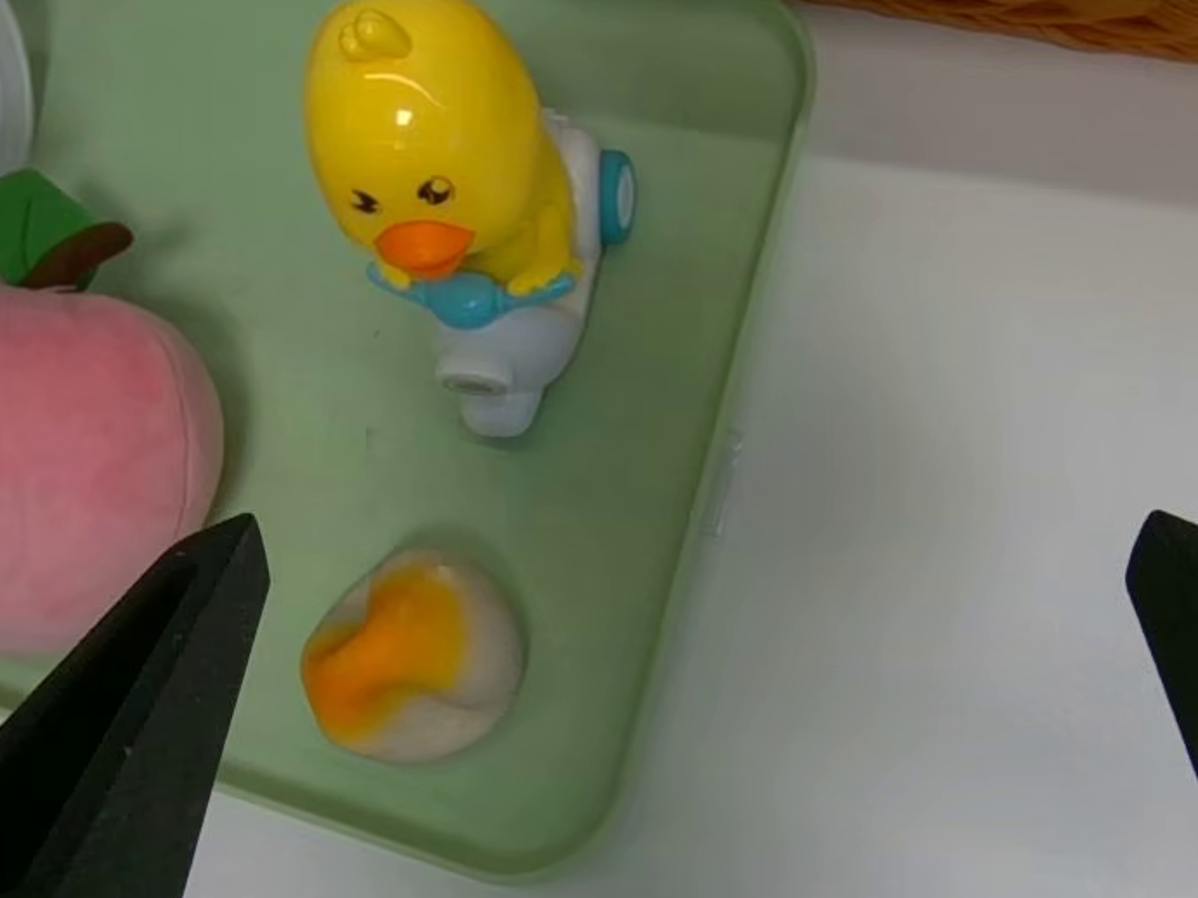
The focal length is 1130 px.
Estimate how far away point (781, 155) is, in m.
0.33
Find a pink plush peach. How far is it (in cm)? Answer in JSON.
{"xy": [6, 420], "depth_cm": 28.3}
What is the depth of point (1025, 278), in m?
0.31
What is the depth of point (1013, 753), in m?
0.30
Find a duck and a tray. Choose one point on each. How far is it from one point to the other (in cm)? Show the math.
Duck: at (437, 163), depth ≈ 23.6 cm
Tray: at (668, 56), depth ≈ 34.4 cm
Difference across the image ≈ 9.3 cm
Depth difference = 34.4 - 23.6 = 10.8 cm
Distance = √(difference across the image² + depth difference²) = √(9.3² + 10.8²) = 14.3 cm
